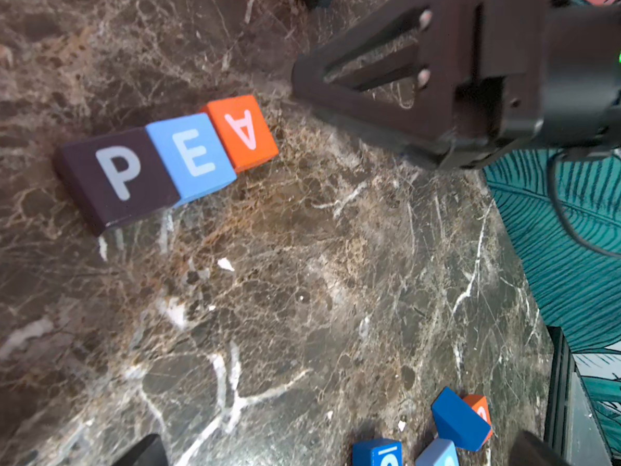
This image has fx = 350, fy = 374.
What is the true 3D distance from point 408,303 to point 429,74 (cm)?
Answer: 16.9 centimeters
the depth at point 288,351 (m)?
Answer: 0.179 meters
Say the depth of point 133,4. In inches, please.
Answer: 6.6 inches
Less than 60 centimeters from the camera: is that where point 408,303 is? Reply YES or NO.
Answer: YES
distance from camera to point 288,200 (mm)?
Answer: 202 millimeters
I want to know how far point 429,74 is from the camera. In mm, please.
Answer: 129 millimeters
